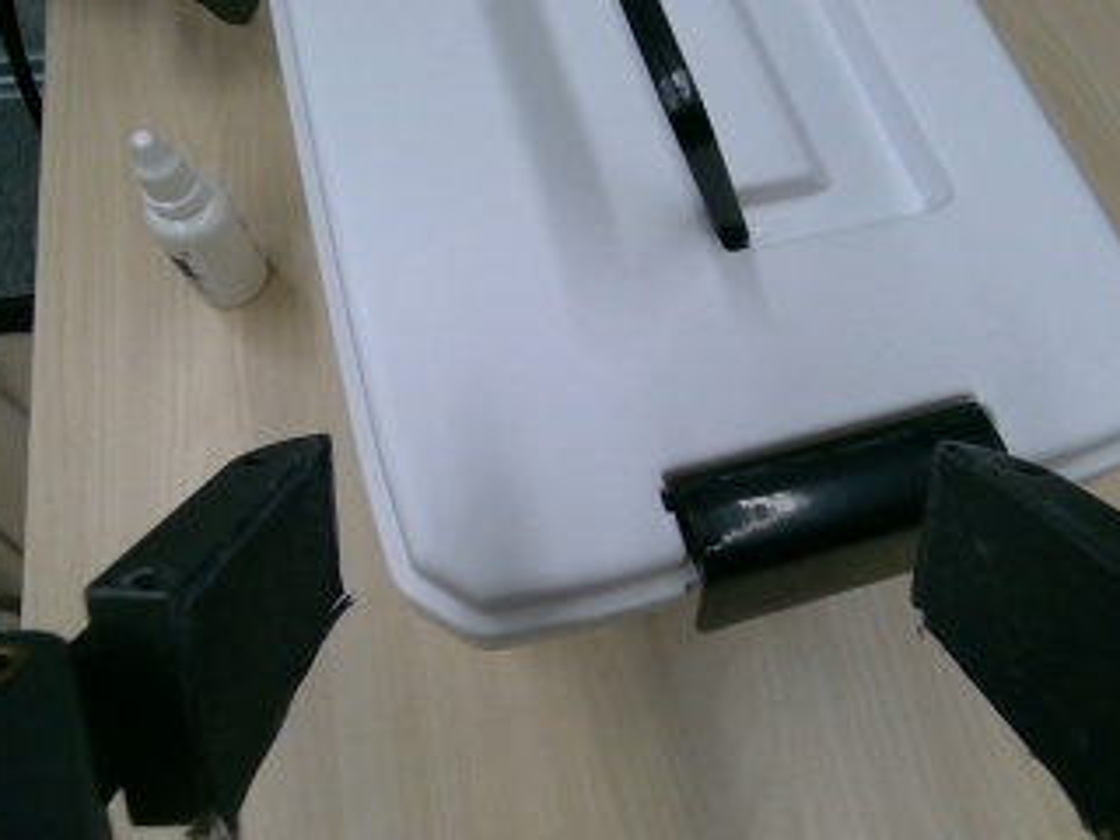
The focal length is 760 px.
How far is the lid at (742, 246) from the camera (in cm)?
17.7
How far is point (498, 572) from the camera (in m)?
0.14
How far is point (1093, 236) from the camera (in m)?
0.17
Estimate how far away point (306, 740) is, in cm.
26.4
